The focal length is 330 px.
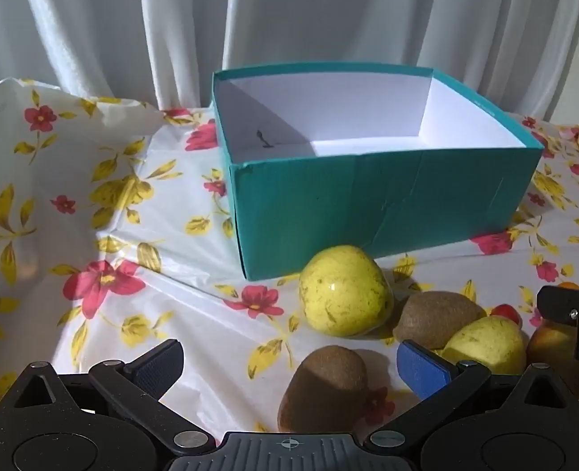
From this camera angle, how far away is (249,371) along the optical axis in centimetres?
21.0

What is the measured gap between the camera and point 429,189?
0.23m

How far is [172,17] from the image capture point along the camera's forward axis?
360 mm

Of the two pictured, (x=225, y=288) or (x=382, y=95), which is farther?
(x=382, y=95)

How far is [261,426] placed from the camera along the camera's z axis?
0.596 ft

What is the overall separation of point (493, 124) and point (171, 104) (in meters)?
0.44

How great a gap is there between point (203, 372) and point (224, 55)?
42.0cm

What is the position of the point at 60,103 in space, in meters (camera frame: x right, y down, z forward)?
(-0.282, -0.170, 0.319)

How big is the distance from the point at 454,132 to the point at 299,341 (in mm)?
327

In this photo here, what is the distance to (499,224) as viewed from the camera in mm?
299

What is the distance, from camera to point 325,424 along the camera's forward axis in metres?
0.15

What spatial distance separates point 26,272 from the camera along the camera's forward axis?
0.25m

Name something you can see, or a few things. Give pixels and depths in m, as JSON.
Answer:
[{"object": "kiwi", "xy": [440, 317], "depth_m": 0.202}, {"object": "teal box", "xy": [377, 199], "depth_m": 0.231}, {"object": "yellow-green pear", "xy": [344, 291], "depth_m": 0.194}]

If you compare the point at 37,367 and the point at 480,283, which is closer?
the point at 37,367

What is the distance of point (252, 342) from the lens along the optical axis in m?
0.23

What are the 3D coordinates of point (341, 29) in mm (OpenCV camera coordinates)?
(83, -331, 458)

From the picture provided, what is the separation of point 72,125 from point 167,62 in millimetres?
163

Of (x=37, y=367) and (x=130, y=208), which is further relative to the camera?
(x=130, y=208)
